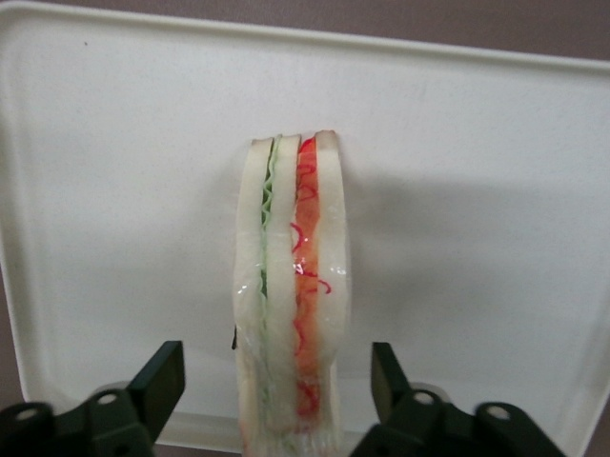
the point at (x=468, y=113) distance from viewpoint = 0.193 meters
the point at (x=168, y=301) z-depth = 0.234 meters
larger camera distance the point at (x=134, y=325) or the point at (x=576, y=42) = the point at (x=134, y=325)
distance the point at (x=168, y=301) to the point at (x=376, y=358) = 0.150 meters
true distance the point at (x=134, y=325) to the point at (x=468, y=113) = 0.238 meters
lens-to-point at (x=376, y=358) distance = 0.137 meters
